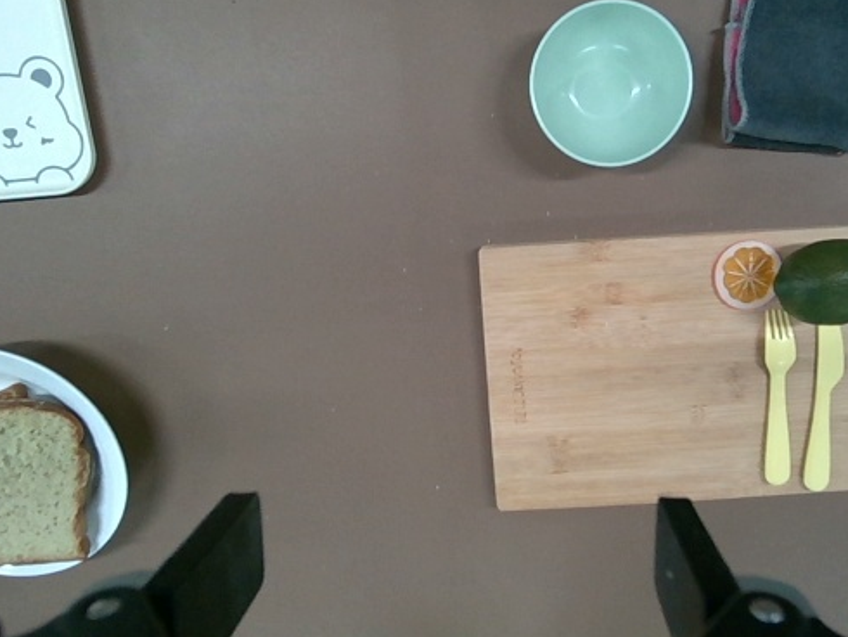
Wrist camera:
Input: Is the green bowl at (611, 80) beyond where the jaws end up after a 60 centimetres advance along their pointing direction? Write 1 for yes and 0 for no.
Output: 0
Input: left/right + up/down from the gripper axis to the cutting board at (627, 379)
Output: 11.5 centimetres right; 8.2 centimetres down
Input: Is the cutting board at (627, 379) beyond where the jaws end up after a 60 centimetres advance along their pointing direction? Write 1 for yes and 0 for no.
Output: 0
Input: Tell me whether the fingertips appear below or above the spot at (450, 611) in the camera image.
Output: above
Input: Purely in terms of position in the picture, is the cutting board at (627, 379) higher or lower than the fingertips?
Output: higher
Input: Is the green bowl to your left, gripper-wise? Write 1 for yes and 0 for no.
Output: 0
